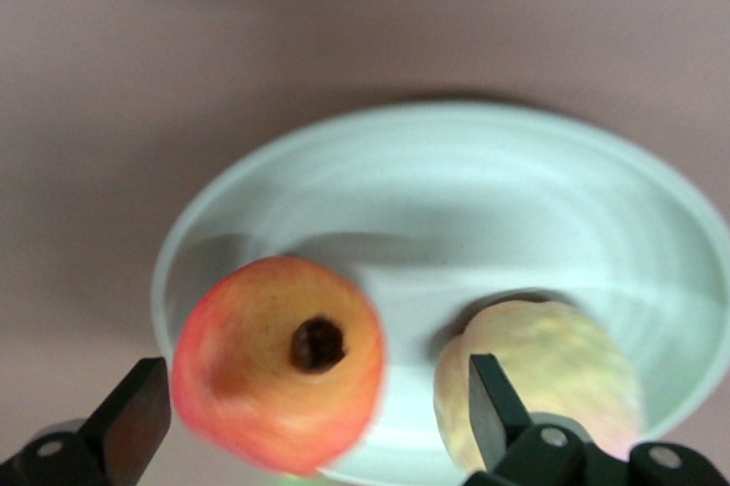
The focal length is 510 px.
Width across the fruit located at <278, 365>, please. 7.1 cm
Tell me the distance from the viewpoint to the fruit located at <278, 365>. 16.1 cm
